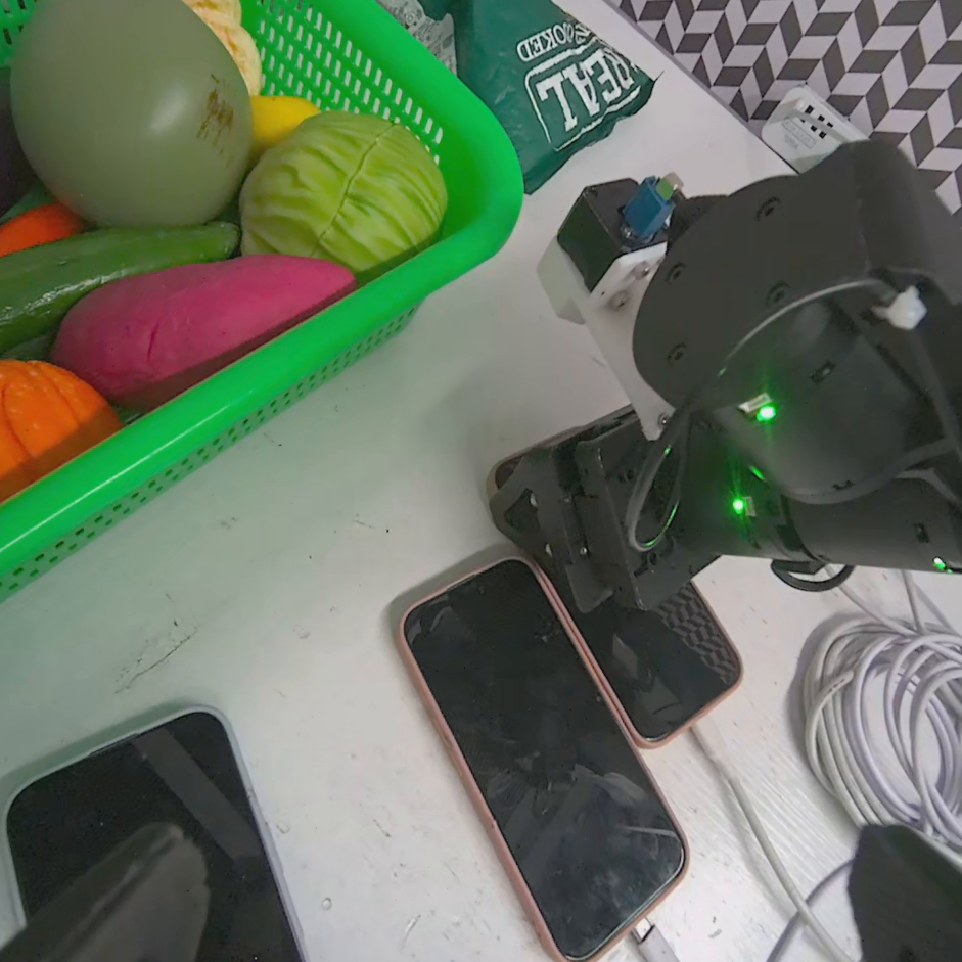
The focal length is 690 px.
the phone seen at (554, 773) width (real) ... 7 cm
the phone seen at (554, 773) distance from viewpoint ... 29 cm
